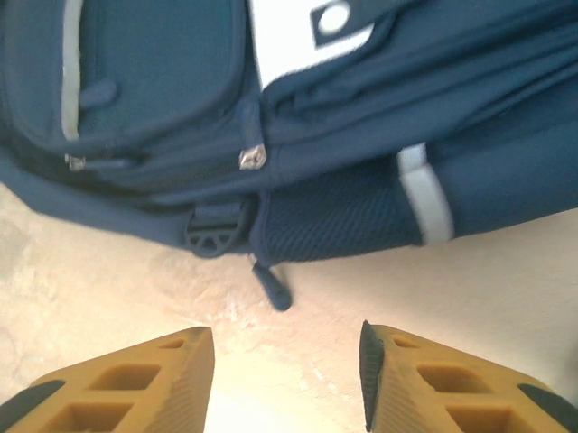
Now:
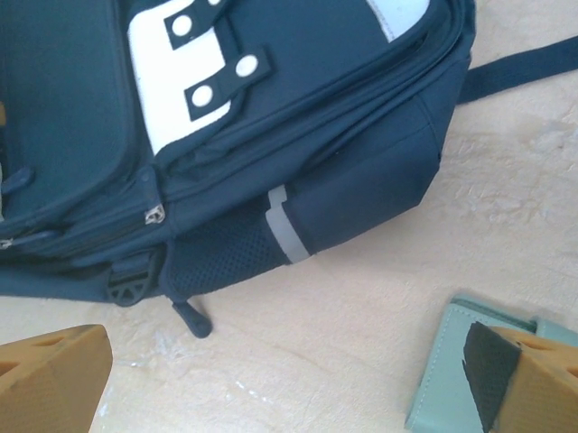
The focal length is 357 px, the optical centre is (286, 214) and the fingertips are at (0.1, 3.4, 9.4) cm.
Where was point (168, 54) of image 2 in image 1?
out of view
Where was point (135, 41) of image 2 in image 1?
out of view
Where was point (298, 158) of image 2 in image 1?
[454, 111]
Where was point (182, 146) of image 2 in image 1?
[302, 78]
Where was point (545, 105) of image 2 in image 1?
out of view
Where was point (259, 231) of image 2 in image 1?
[390, 198]
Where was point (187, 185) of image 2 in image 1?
[298, 128]
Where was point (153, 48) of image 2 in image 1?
out of view
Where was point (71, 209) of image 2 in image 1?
[155, 138]
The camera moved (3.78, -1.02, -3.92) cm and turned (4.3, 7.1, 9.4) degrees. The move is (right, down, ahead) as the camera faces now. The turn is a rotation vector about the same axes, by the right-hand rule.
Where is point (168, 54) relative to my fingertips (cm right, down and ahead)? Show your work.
In image 1: out of view, so can't triangulate
Estimated depth ≈ 23.0 cm
Right of the camera = (x − centre x) × depth ÷ focal length = (168 − 286) × 23.0 ÷ 357 = -7.6 cm
Down from the camera = (y − centre y) × depth ÷ focal length = (54 − 214) × 23.0 ÷ 357 = -10.3 cm
From the fingertips = (right, down, depth) − fingertips = (-7.6, -10.3, 23.0) − (0.1, 3.4, 9.4) = (-7.7, -13.7, 13.6) cm
Between the fingers? no
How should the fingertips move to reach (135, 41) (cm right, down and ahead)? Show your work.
In image 1: out of view, so can't triangulate
Estimated depth ≈ 24.1 cm
Right of the camera ≈ -10.4 cm
Down from the camera ≈ -11.8 cm
From the fingertips = (right, down, depth) − fingertips = (-10.4, -11.8, 24.1) − (0.1, 3.4, 9.4) = (-10.5, -15.2, 14.7) cm
Between the fingers? no
